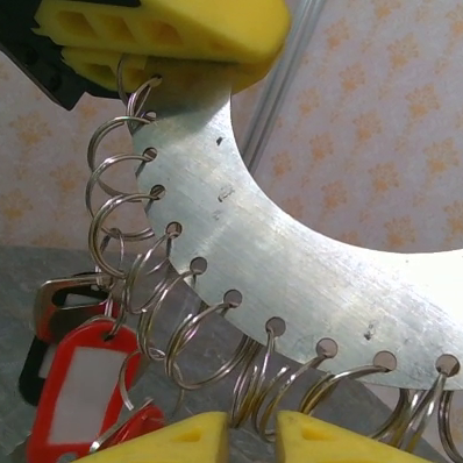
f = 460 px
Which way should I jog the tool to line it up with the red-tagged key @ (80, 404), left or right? Left
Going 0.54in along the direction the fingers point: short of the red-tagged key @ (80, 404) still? Yes
